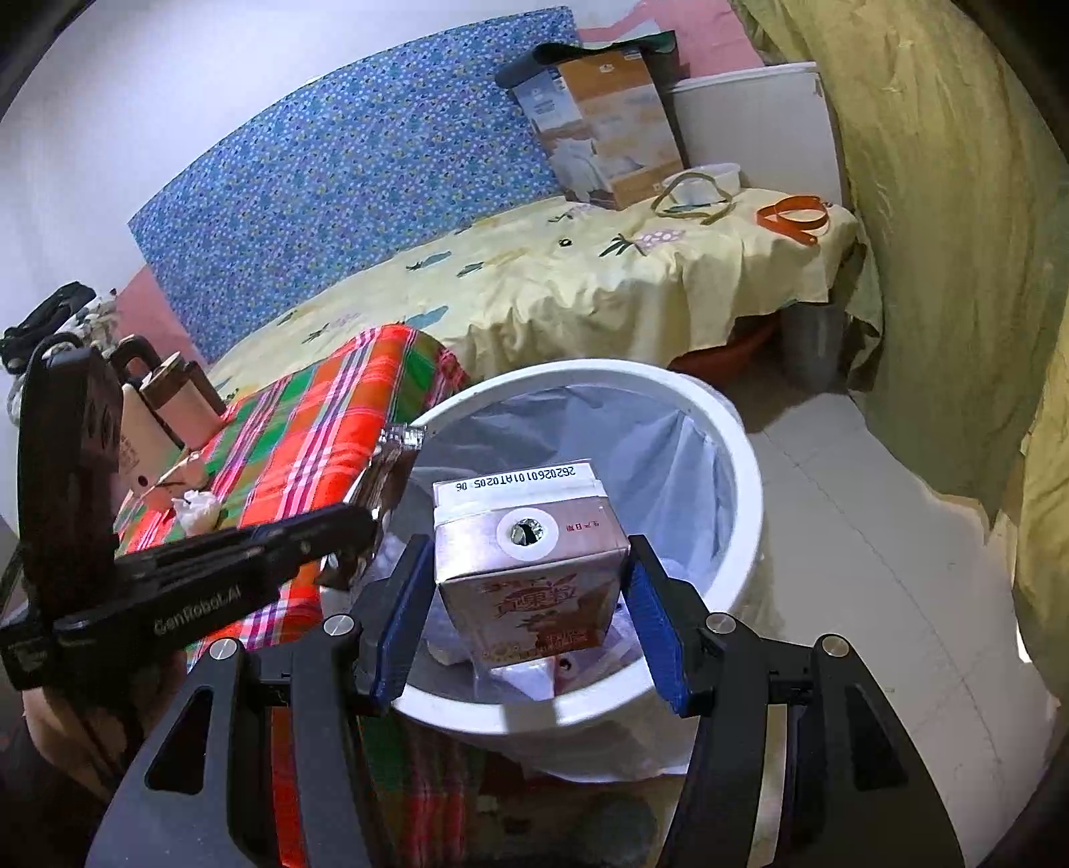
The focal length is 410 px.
Operator: If the robot picked up the drink carton @ (x=527, y=568), which horizontal direction would it need to carry it to reach the white trash bin @ (x=741, y=480)?
Options: right | left
Robot: right
Operator: Look at the crumpled white wad. Is the white trash bin @ (x=741, y=480) closer to the camera than that, or farther?
Options: farther | closer
Robot: closer
Operator: If the robot picked up the brown wrapper, would it need to carry it left or right to reach the white trash bin @ (x=741, y=480)?
Options: right | left
Robot: right
Operator: Left or right: which way does the brown wrapper travel to reach the pale blue bag @ (x=621, y=434) in this shot?
Options: right | left
Robot: right
Operator: With the white trash bin @ (x=741, y=480) as reference, answer right or left: where is the crumpled white wad in the image?
Options: left | right
Robot: left
Operator: Check this for me: is the drink carton @ (x=527, y=568) narrower than 9 centimetres?
Options: Yes | No
Robot: Yes
Operator: Does sliding the pale blue bag @ (x=621, y=434) across to the drink carton @ (x=527, y=568) bring it closer to the camera or take it farther from the camera?
Options: closer | farther
Robot: closer
